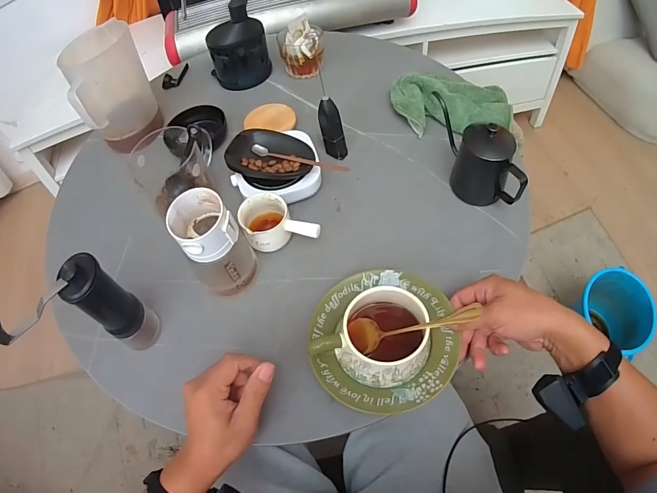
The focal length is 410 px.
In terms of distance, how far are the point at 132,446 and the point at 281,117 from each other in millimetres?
970

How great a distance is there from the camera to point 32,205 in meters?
1.41

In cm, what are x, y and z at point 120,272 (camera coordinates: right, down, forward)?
(-29.2, 4.1, 51.8)

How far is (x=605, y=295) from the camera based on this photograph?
847 millimetres

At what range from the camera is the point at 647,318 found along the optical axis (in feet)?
2.56

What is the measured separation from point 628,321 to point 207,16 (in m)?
1.25

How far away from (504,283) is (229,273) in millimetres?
298

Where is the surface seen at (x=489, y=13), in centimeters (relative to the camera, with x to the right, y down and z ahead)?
(45.9, -65.2, 94.5)

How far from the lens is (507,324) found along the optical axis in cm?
36.1

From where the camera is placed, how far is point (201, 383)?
0.35 metres

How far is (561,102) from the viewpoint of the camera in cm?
147.4

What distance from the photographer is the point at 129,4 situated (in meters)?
0.99

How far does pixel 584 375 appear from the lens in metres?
0.33

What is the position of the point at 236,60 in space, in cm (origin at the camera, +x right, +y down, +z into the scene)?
(-16.8, -33.2, 66.3)

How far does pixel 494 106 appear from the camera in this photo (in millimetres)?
601

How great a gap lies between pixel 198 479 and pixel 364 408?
0.597ft

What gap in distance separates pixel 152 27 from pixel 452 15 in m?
0.84
